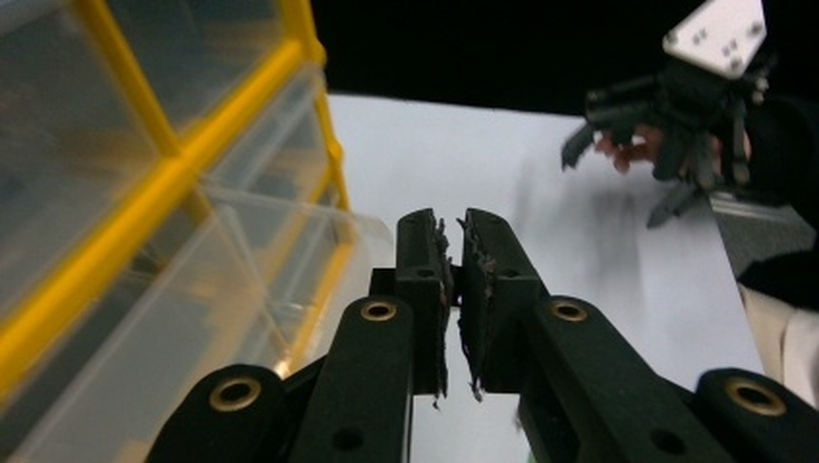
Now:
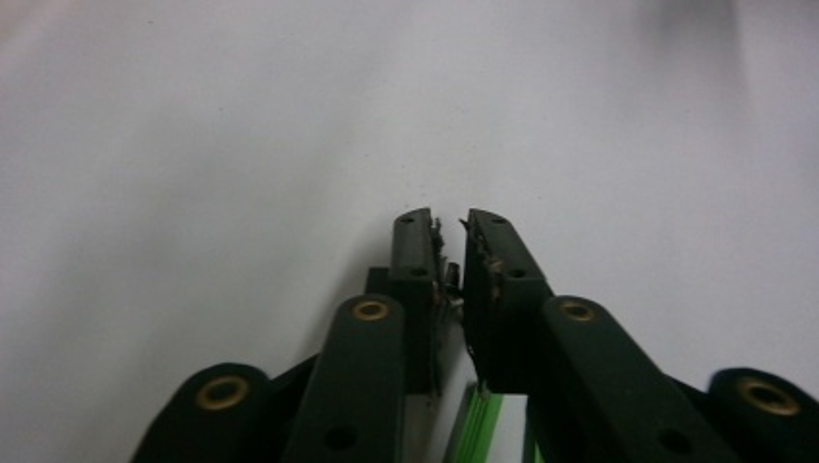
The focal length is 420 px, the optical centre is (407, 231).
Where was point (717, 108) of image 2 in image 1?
[628, 317]
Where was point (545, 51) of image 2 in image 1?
hidden
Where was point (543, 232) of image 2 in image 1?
hidden
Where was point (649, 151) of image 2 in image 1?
hidden
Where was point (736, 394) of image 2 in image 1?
on the gripper
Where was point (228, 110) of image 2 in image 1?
hidden
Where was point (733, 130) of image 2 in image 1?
[636, 327]
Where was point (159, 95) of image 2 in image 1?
hidden
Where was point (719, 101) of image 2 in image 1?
[629, 312]
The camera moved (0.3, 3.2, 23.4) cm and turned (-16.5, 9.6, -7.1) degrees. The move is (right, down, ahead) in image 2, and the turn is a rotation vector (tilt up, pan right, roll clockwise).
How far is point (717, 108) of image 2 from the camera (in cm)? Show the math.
In image 1: (628, 317)
Lens distortion: small
Corrected for the turn = (628, 317) rotated by (16.5, -9.6, 7.1) degrees = (537, 213)
Disparity in x = 537 − 717 = -180 px
Pixels from centre = 537 − 407 = 130 px
Depth = (focal length × move right − pixels from centre × move ahead) ÷ disparity = (420 × 0.3 − 130 × 23.4) ÷ (-180) = (126 − 3042) ÷ (-180) = -2916 ÷ (-180) = 16.2 cm
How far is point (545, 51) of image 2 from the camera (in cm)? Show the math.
In image 1: hidden, so can't triangulate
Depth ≈ 15.9 cm
